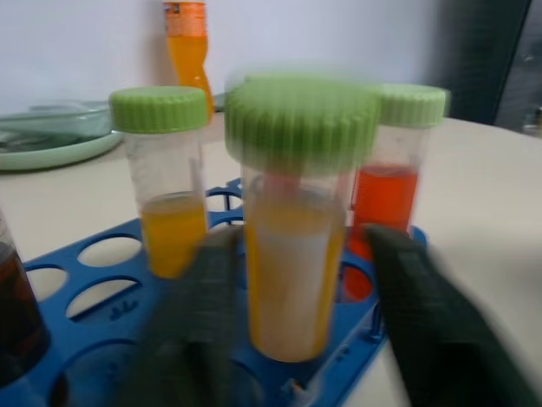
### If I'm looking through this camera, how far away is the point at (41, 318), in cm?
About 11.0 cm.

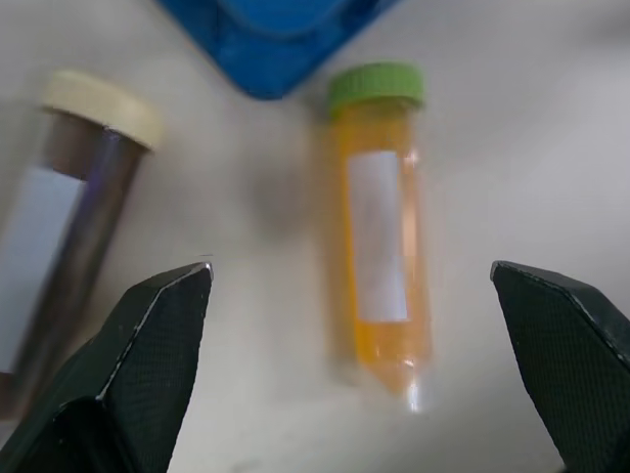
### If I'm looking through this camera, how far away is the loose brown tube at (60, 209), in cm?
About 12.1 cm.

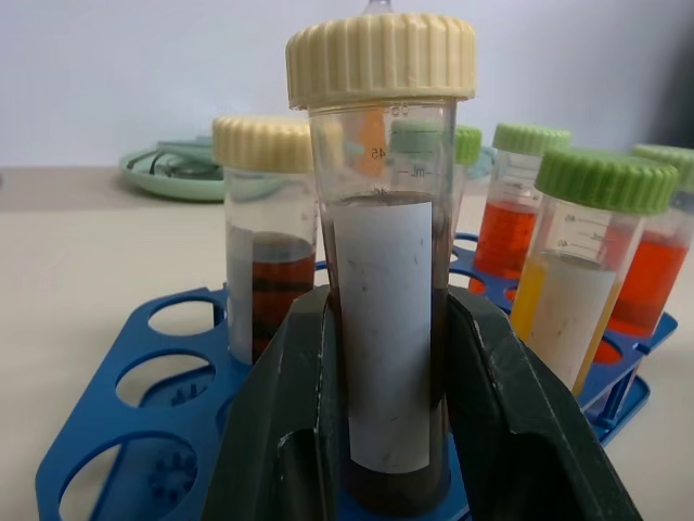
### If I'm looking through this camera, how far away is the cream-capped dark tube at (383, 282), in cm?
About 7.6 cm.

